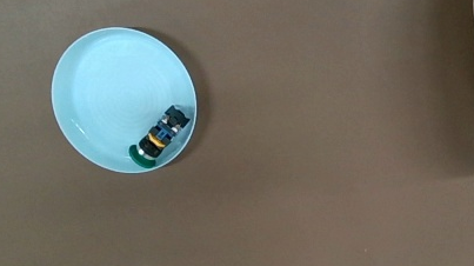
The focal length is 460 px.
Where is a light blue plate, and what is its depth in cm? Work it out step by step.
Location: (118, 77)
Edges: (124, 28), (124, 172)
Size in pixels = 172 − 28 = 144 px
True size ≈ 18.3 cm
Depth = focal length × true size / size in pixels = 460 × 18.3 / 144 = 58.5 cm
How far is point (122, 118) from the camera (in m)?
0.586
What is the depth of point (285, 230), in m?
0.608
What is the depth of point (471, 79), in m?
0.541
